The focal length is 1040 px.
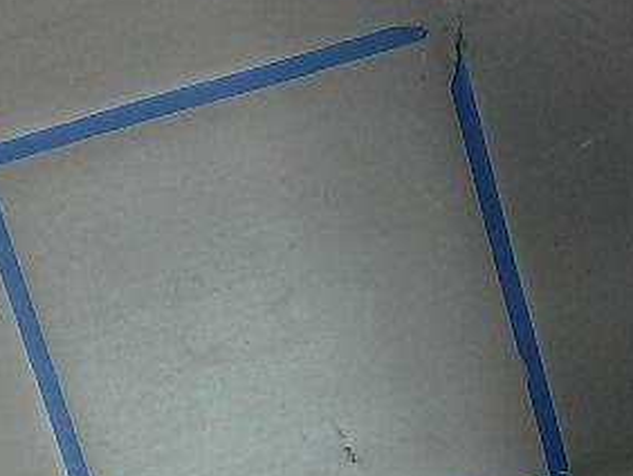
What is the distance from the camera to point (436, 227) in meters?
0.520

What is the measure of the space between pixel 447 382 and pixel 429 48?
166mm

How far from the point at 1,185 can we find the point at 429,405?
24.0 centimetres

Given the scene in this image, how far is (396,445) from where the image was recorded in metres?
0.526

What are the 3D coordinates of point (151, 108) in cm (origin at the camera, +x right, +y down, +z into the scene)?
(-8.0, -6.2, 52.6)

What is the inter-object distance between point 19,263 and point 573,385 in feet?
0.940

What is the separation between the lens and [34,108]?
20.85 inches

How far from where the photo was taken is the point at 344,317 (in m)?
0.525

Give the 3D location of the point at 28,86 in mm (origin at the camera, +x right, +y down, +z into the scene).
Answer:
(-140, -73, 529)

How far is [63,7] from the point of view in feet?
1.727

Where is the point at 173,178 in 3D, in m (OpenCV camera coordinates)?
(-0.070, -0.029, 0.527)

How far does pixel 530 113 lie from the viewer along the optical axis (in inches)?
20.26

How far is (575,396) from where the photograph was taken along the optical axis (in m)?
0.519

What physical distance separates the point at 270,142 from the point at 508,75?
121 millimetres

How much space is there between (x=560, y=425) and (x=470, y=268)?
9.4 cm

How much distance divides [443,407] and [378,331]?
0.052 meters

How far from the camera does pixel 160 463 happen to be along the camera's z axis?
53.4 centimetres

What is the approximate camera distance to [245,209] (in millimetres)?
525
